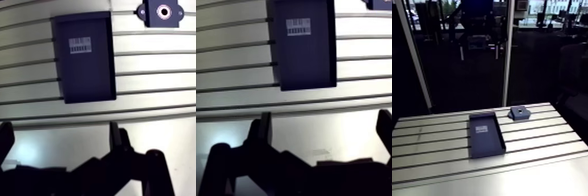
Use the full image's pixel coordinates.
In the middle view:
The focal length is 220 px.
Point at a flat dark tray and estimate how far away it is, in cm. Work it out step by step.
Pixel: (303, 40)
Opposite edges: (270, 42), (335, 39)
Apparent size = √((335 - 270)² + (42 - 39)²) = 65 px
Real size ≈ 14.3 cm
Depth = focal length · real size / apparent size = 220 · 14.3 / 65 = 48.4 cm
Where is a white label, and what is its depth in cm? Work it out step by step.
Pixel: (298, 26)
Opposite edges: (286, 27), (310, 26)
Apparent size = √((310 - 286)² + (27 - 26)²) = 24 px
Real size ≈ 5.1 cm
Depth = focal length · real size / apparent size = 220 · 5.1 / 24 = 46.8 cm
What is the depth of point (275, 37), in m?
0.440
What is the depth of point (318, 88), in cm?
49.2
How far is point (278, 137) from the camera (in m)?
0.556
